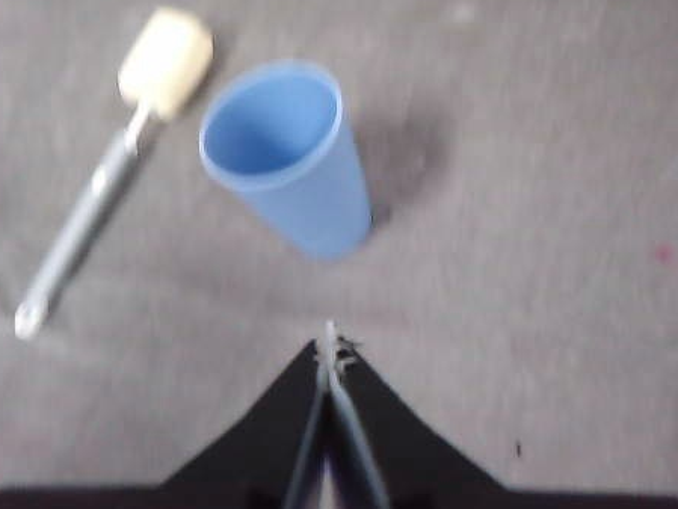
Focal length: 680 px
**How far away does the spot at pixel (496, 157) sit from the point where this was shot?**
431 mm.

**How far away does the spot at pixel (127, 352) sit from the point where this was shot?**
448 mm.

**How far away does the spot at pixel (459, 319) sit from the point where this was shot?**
389 mm.

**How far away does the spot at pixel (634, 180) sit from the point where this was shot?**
395 mm.

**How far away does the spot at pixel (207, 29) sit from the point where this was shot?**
578 mm.

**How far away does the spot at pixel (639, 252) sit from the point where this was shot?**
375 mm.

